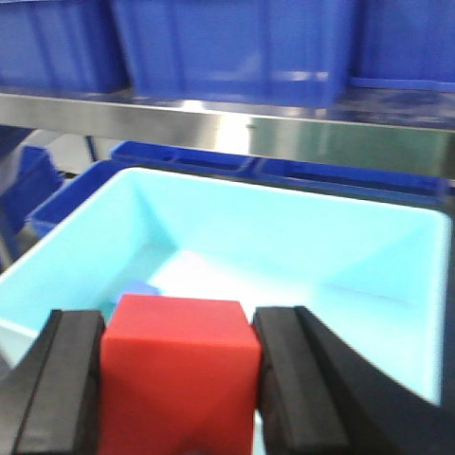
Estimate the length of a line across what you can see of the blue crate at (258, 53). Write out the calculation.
Actual size: about 32.6 cm
Opposite edges: (125, 53), (350, 53)
Size in the image = 350 - 125 = 225 px
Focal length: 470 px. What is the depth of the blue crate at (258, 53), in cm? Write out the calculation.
Depth = focal length * actual size / size in the image = 470 * 32.6 / 225 = 68.1 cm
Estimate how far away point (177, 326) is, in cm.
10.4
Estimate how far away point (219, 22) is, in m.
0.64
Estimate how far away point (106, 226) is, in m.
0.49
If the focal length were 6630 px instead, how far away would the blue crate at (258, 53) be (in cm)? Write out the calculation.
Depth = focal length * actual size / size in the image = 6630 * 32.6 / 225 = 960.6 cm
